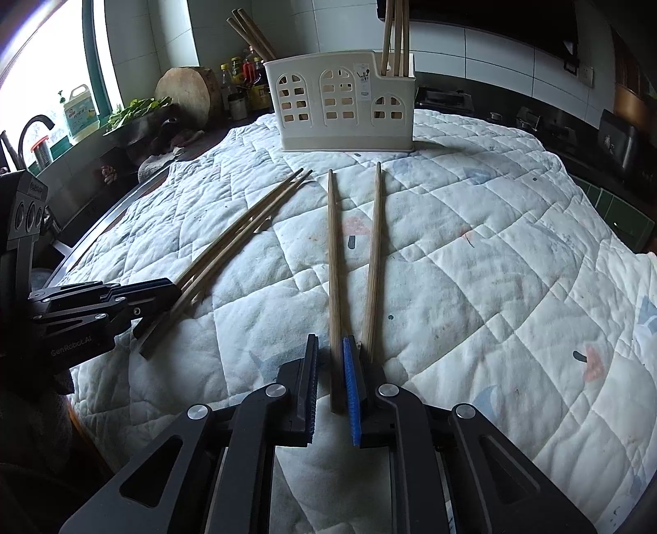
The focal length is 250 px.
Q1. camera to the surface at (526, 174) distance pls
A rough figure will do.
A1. The camera is 249 mm from the surface at (526, 174).

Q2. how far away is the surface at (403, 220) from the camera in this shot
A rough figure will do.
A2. It's 194 mm away.

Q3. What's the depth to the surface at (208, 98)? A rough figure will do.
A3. Somewhere near 588 mm.

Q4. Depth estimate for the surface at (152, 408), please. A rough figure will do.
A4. Maybe 108 mm.

